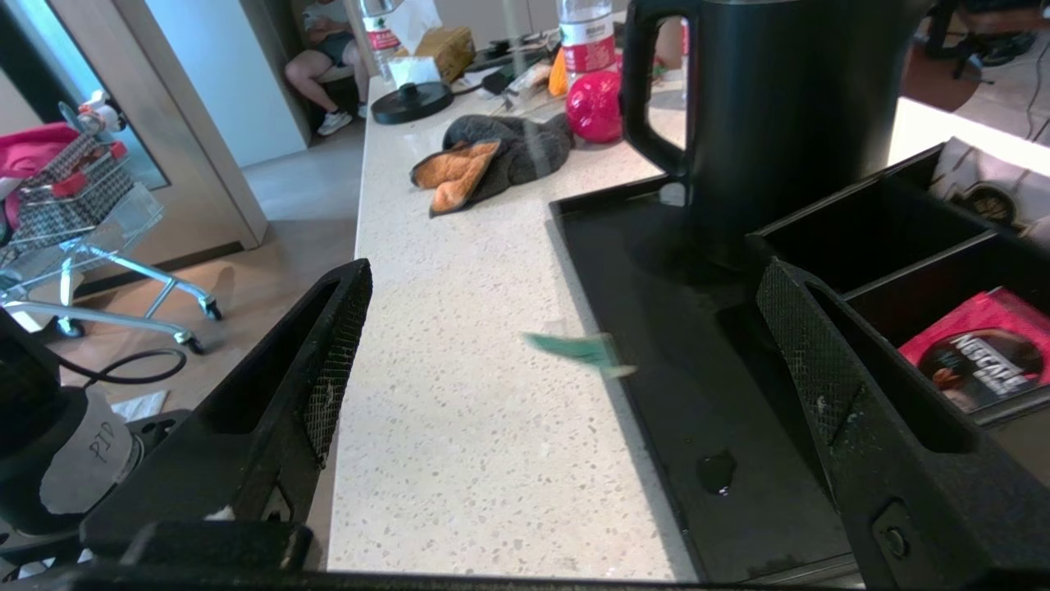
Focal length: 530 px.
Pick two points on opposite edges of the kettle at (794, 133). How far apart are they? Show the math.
Physical size ~ 19.0 cm
Endpoints: (624, 133), (891, 133)
Apparent size = 891 - 624 = 267 px
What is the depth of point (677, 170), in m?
0.435
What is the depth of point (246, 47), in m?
3.347
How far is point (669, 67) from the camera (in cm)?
75.4
